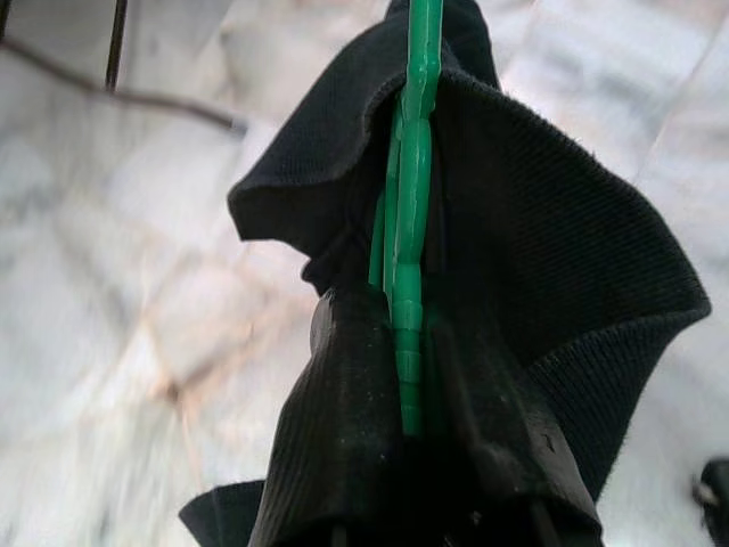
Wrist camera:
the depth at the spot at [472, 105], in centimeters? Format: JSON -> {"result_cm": 9}
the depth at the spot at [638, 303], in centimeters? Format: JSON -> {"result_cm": 8}
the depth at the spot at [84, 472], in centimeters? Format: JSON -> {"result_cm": 72}
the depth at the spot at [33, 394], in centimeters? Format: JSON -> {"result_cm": 78}
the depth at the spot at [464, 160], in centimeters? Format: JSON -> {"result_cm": 10}
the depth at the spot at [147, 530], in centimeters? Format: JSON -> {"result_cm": 68}
